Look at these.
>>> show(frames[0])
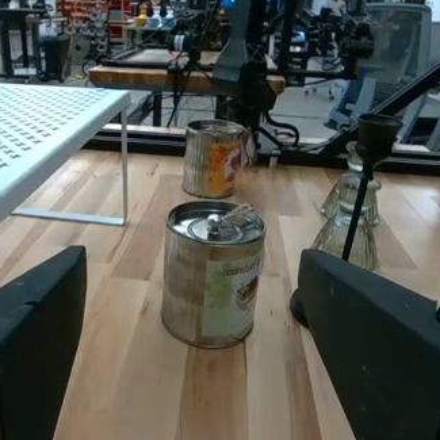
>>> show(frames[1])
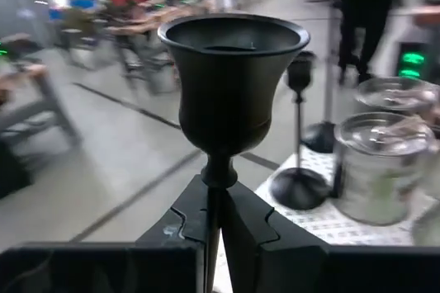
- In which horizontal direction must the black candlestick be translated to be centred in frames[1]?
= left
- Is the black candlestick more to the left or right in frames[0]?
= right
